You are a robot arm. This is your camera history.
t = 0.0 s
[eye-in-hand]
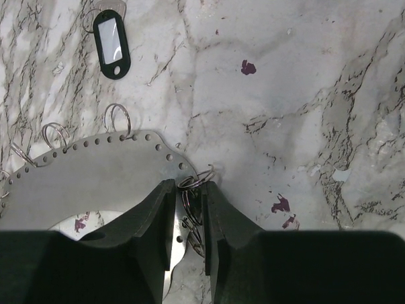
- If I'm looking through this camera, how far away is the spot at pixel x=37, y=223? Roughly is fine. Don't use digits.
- nineteen centimetres
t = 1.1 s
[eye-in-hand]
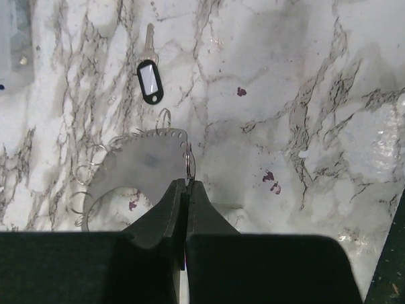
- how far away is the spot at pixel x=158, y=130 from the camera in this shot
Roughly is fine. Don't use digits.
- twenty-six centimetres
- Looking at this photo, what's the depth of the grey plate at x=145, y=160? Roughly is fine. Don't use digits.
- twenty-six centimetres
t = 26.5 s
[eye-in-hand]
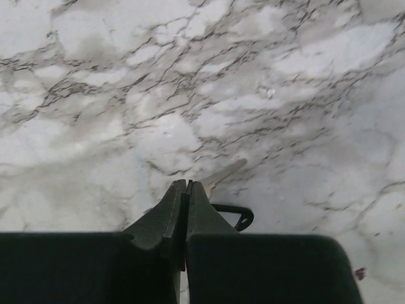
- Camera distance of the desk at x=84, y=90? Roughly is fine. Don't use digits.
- eighteen centimetres
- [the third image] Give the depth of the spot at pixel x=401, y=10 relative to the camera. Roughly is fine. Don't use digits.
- sixteen centimetres
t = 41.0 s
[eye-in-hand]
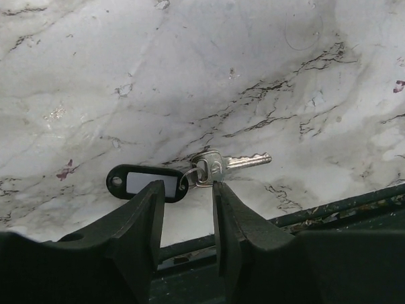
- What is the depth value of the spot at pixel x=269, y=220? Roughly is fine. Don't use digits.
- twenty centimetres
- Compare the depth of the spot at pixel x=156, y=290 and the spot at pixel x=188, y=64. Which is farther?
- the spot at pixel x=156, y=290
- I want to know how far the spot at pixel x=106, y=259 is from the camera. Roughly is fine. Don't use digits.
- six centimetres
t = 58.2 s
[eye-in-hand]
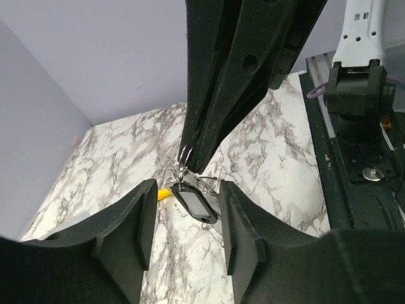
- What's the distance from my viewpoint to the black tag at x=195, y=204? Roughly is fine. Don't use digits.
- eighteen centimetres
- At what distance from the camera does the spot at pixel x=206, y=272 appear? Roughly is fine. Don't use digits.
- forty-one centimetres
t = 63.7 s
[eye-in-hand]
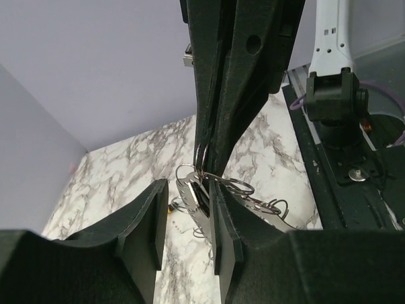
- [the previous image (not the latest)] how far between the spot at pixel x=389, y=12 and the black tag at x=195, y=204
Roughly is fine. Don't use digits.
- sixty-eight centimetres
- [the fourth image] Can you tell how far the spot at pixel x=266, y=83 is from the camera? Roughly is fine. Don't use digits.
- fifteen centimetres
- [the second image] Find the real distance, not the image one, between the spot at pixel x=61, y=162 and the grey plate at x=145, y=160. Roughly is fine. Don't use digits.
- eleven centimetres
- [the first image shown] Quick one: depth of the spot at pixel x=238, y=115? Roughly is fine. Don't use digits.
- fifteen centimetres
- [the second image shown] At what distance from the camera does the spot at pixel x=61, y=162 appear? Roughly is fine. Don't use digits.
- thirty centimetres
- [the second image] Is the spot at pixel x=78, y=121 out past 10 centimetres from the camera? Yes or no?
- yes
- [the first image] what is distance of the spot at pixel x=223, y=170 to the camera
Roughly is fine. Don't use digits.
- fifteen centimetres
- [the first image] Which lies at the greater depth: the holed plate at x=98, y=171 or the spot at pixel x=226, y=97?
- the holed plate at x=98, y=171
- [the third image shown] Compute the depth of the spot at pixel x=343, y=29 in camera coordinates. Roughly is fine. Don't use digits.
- seventeen centimetres
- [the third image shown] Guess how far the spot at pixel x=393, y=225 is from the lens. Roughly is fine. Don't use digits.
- eighteen centimetres
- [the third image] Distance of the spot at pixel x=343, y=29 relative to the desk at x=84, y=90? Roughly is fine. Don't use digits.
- seventeen centimetres
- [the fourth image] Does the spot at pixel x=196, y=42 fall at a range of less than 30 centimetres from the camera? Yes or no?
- yes
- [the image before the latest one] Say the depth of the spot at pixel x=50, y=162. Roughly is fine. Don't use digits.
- seventy-seven centimetres
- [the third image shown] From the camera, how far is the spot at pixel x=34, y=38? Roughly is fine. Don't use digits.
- eighteen centimetres
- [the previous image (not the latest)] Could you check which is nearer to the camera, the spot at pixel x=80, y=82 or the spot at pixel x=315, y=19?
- the spot at pixel x=315, y=19
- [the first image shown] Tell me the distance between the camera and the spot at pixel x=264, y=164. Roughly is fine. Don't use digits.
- fourteen centimetres
